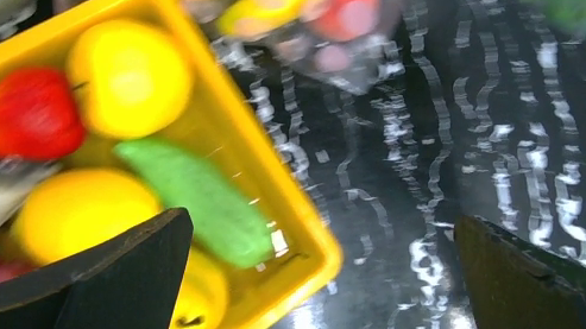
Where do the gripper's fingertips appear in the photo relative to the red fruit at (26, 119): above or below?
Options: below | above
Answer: below
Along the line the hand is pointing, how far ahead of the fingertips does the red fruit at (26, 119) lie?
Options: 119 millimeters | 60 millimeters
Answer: 119 millimeters
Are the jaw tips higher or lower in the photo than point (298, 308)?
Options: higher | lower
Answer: higher
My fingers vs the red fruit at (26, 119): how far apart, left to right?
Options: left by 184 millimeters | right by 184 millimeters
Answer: left by 184 millimeters
